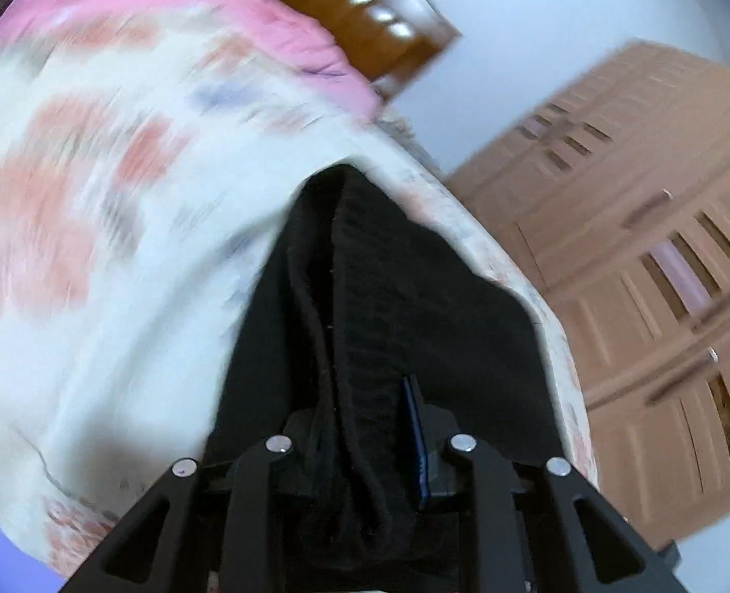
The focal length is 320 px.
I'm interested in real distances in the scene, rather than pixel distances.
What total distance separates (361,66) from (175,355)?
1633 millimetres

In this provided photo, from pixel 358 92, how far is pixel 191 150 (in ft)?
3.79

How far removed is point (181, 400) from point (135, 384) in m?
0.02

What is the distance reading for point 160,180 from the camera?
159 mm

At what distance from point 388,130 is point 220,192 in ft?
4.84

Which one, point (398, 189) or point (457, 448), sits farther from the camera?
point (398, 189)

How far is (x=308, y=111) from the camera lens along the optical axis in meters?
0.36

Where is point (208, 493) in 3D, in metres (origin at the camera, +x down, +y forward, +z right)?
(0.047, 0.058, -0.038)

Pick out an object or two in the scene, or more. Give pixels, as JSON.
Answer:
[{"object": "pants", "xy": [374, 302]}]

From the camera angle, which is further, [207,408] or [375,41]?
[375,41]

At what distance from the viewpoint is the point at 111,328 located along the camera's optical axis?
0.346 feet

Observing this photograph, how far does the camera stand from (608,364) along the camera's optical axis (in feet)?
1.91

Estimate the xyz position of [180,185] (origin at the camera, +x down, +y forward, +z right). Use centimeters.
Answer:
(-7.2, 16.9, -11.9)

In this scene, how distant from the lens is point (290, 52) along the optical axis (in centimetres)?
72.5

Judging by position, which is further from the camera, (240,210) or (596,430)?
(596,430)

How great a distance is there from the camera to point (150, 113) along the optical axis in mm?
174

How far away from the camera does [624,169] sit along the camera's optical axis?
0.75 m

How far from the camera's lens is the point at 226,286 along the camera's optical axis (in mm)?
162
